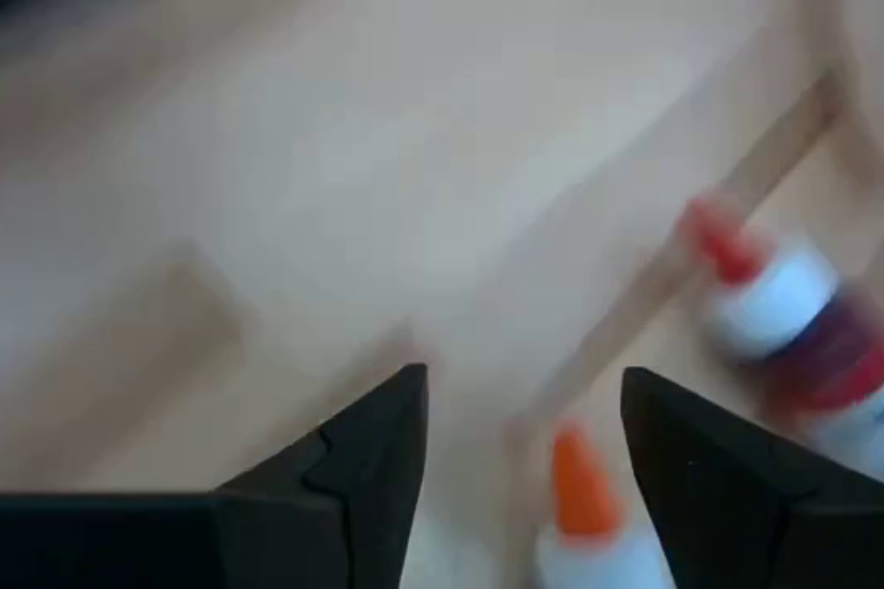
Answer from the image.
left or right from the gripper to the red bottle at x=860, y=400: right
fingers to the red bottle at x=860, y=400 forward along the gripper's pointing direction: 0.8 in
